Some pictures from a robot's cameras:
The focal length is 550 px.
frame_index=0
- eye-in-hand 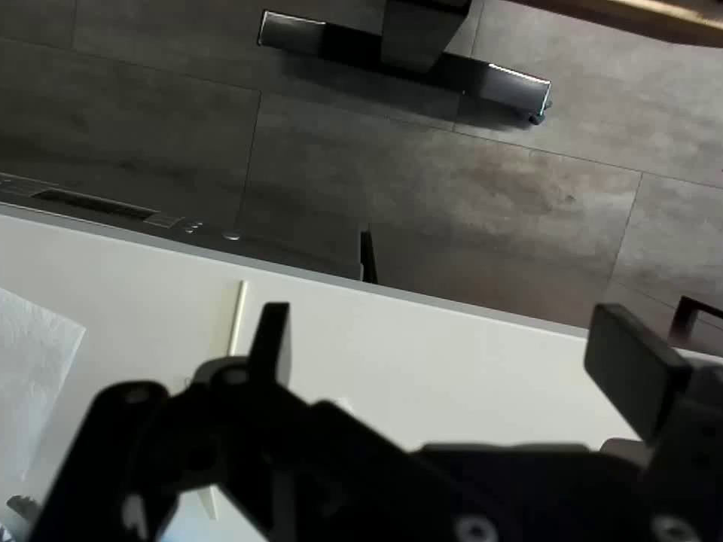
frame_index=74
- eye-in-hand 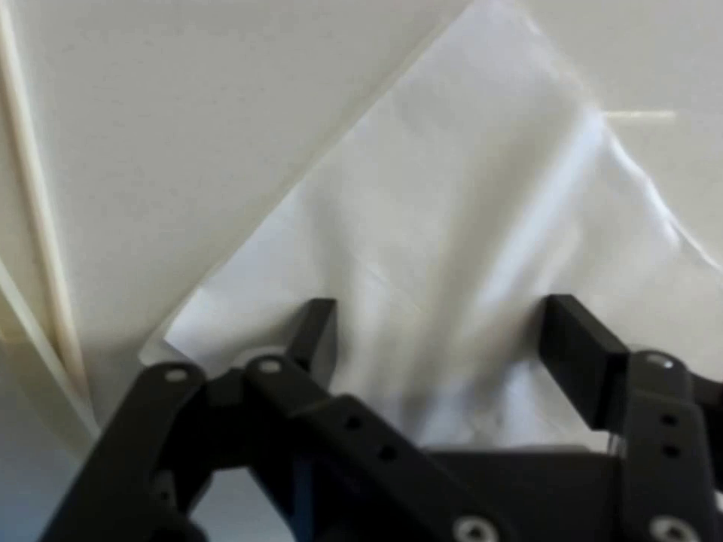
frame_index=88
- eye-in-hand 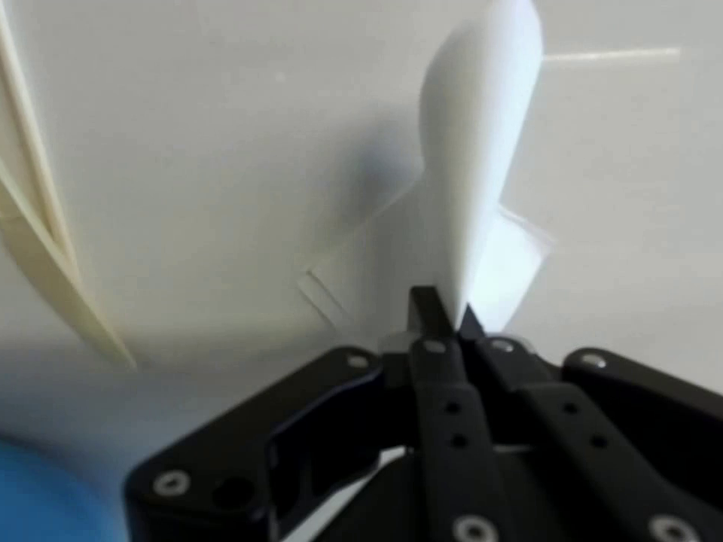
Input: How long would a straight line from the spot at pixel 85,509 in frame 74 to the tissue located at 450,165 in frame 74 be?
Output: approximately 11 cm
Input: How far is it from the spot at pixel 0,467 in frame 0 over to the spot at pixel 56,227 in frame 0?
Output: approximately 25 cm
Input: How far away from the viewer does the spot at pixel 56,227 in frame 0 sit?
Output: approximately 49 cm
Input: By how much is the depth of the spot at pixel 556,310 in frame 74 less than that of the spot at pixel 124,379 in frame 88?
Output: 5 cm
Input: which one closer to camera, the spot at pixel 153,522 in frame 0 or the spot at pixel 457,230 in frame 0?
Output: the spot at pixel 153,522 in frame 0
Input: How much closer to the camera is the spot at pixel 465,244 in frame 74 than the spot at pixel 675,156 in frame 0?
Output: 118 cm
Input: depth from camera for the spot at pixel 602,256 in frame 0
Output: approximately 138 cm
